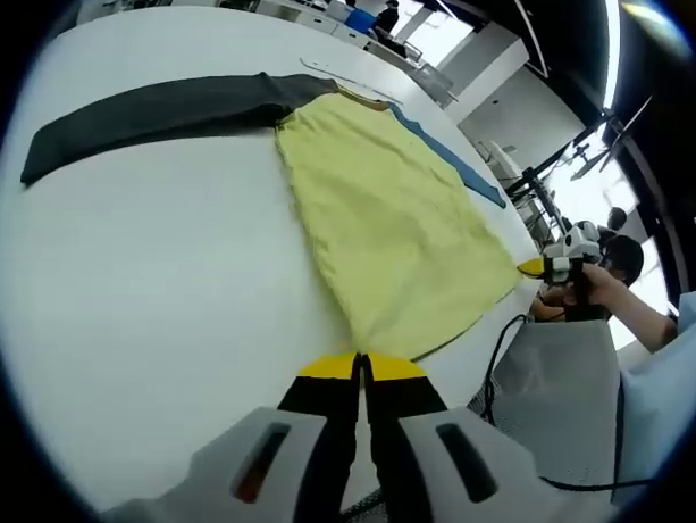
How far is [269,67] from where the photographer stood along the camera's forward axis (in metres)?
0.272

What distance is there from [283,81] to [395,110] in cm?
23.6

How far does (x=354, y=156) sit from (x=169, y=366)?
25.7cm

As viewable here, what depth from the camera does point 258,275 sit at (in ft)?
0.457

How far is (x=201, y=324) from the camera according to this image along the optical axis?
0.108m

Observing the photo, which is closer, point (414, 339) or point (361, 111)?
point (414, 339)

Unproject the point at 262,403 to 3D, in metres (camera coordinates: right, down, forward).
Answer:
(-0.046, 0.075, 0.106)

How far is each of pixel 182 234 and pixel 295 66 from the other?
1.266 feet

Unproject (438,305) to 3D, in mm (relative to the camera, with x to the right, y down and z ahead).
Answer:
(85, 42, 212)

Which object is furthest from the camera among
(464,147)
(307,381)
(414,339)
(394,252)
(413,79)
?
(413,79)

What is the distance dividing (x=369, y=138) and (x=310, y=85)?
0.429ft

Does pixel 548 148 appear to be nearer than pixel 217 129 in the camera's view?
No

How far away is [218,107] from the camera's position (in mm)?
175

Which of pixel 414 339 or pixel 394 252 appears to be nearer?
pixel 414 339

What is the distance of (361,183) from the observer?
0.227 metres

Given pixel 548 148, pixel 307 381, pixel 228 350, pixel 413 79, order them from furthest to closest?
pixel 548 148 → pixel 413 79 → pixel 228 350 → pixel 307 381

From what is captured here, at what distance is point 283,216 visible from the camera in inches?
6.64

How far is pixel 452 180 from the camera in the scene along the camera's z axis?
14.79 inches

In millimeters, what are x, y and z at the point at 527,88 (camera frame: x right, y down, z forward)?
(3627, -3501, 2824)

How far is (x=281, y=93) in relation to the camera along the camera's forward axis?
0.780 feet

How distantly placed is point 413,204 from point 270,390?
0.237 metres

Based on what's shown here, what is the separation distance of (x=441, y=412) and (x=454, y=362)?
15.2cm

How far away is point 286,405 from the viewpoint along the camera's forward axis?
0.069 meters
